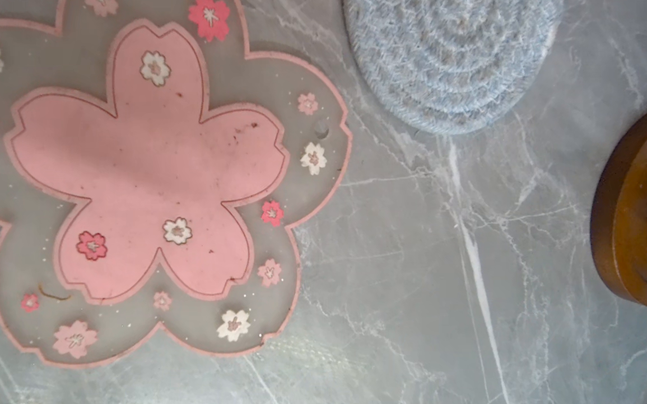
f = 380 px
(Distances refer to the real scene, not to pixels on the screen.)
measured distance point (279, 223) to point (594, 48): 7 inches
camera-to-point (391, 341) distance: 7 inches
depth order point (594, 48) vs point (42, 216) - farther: point (594, 48)
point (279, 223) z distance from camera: 6 inches
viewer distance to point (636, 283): 9 inches
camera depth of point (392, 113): 7 inches
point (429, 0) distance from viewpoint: 7 inches
